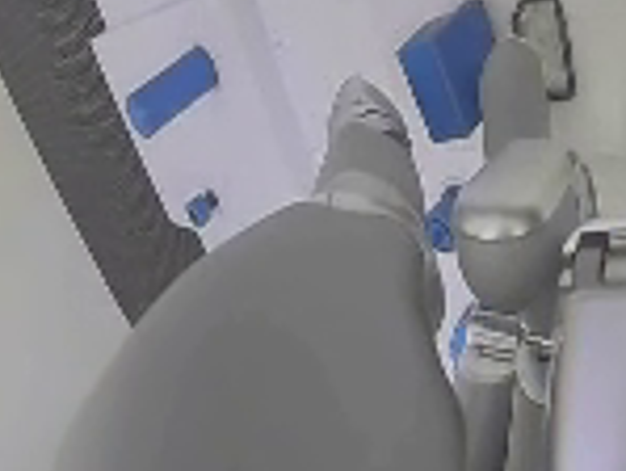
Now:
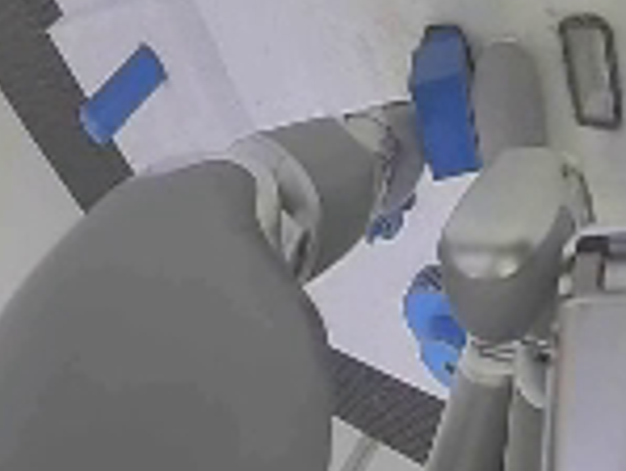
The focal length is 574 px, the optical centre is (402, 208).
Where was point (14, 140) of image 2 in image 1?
[29, 193]
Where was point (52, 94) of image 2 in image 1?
[82, 124]
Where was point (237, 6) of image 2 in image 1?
out of view
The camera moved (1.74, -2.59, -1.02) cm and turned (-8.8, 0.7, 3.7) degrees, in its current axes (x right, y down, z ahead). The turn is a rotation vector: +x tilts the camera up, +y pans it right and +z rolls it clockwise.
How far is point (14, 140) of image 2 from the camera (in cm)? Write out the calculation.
Same point in image 1: (29, 193)
Lens distortion: too large to triangulate
Depth by eye ≈ 122.8 cm
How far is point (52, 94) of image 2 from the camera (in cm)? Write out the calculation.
Same point in image 1: (82, 124)
Lens distortion: too large to triangulate
Depth by eye ≈ 40.9 cm
